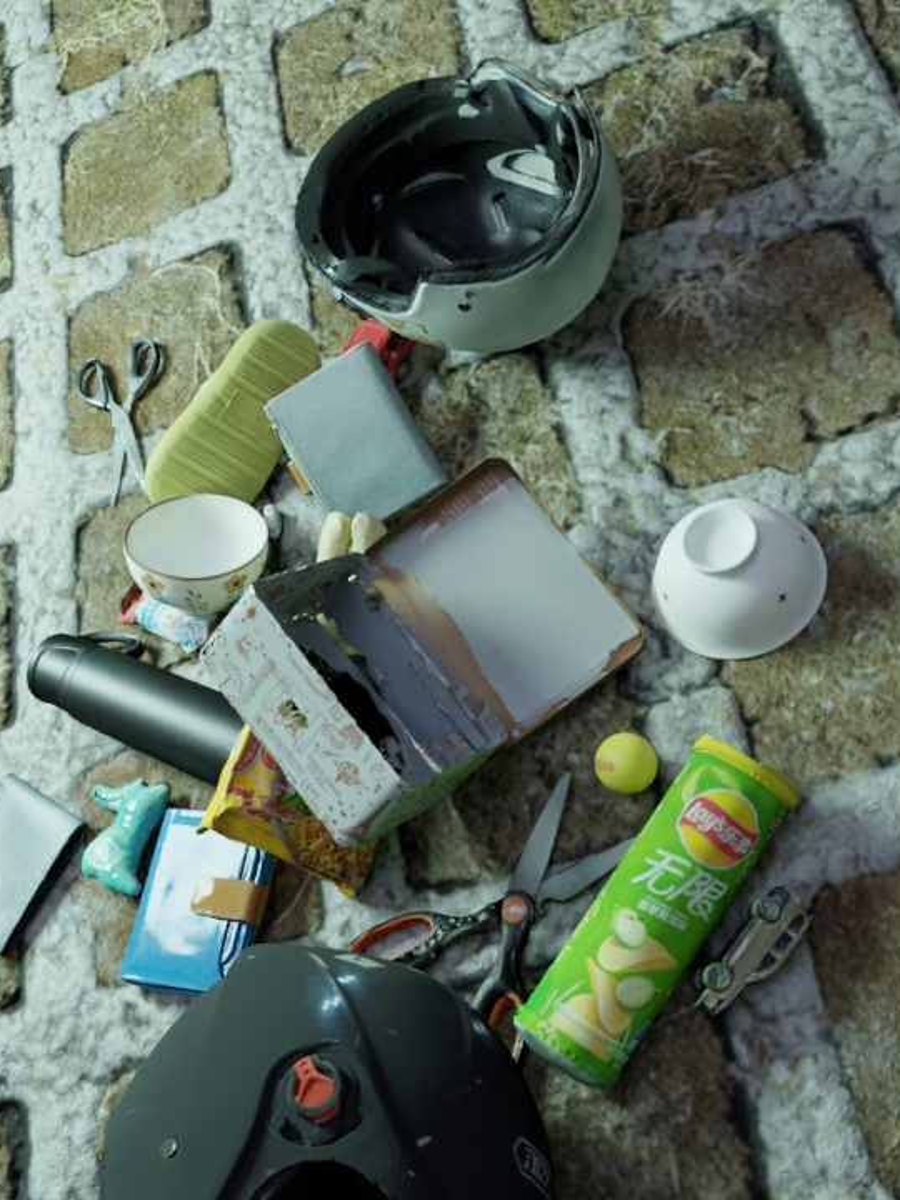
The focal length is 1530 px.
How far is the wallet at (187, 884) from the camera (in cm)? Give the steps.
Edges: (200, 810), (151, 988)
Actual size across the view ≈ 13.2 cm
Size in the image = √((200 − 151)² + (988 − 810)²) = 185 px
Depth = focal length × actual size / size in the image = 1530 × 13.2 / 185 = 109.2 cm
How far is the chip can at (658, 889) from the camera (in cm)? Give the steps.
Edges: (758, 761), (555, 1067)
Actual size across the view ≈ 22.4 cm
Size in the image = √((758 − 555)² + (1067 − 761)²) = 367 px
Depth = focal length × actual size / size in the image = 1530 × 22.4 / 367 = 93.4 cm
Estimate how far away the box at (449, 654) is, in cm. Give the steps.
Edges: (267, 750), (564, 534)
Actual size across the view ≈ 25.2 cm
Size in the image = √((564 − 267)² + (750 − 534)²) = 367 px
Depth = focal length × actual size / size in the image = 1530 × 25.2 / 367 = 105.1 cm
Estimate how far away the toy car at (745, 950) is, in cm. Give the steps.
Edges: (797, 896), (706, 1013)
Actual size across the view ≈ 8.9 cm
Size in the image = √((797 − 706)² + (1013 − 896)²) = 148 px
Depth = focal length × actual size / size in the image = 1530 × 8.9 / 148 = 92.0 cm
